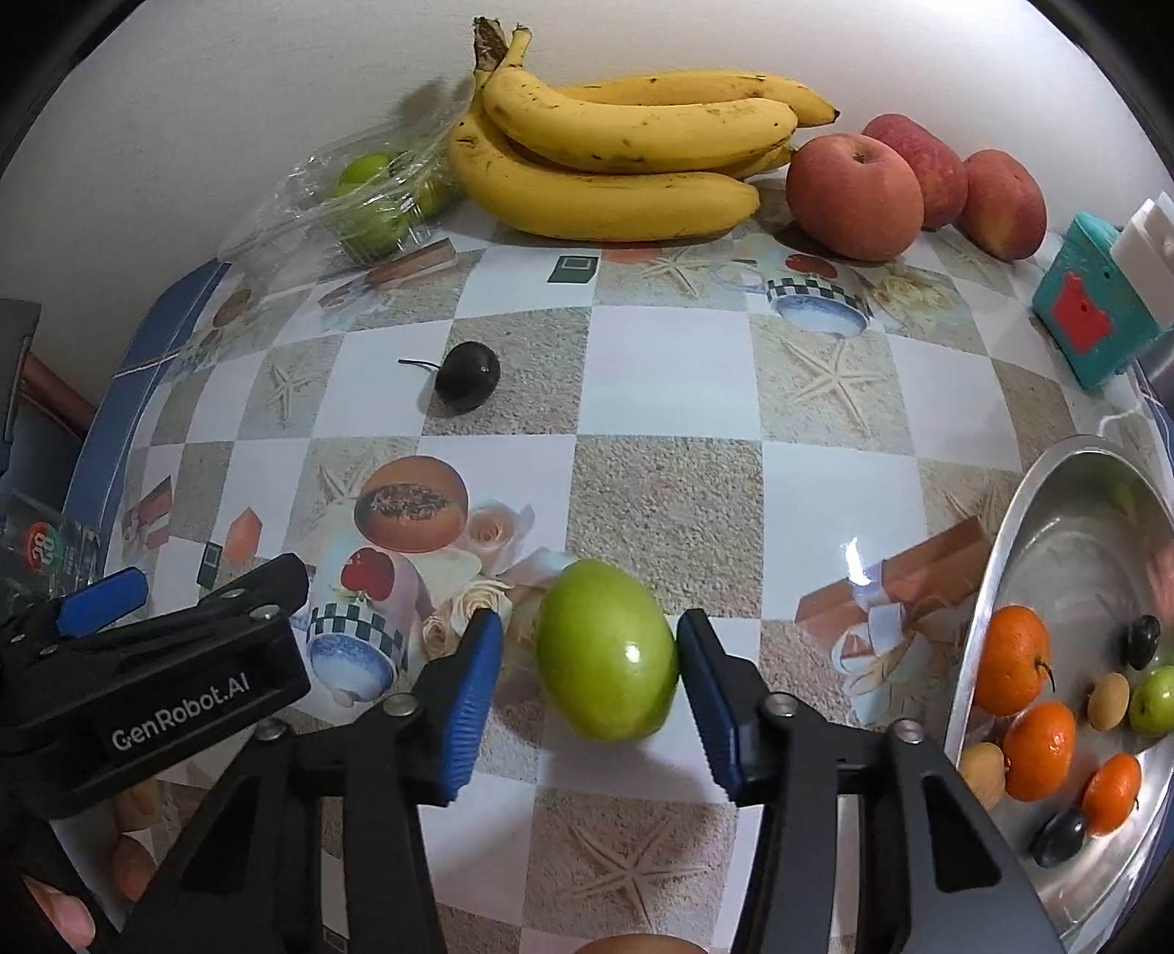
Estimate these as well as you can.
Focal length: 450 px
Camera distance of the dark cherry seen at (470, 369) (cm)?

15.6 cm

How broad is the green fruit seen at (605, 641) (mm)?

36 mm

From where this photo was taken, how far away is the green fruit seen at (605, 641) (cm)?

10.5 cm

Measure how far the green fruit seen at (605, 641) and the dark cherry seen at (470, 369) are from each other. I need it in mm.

108 mm

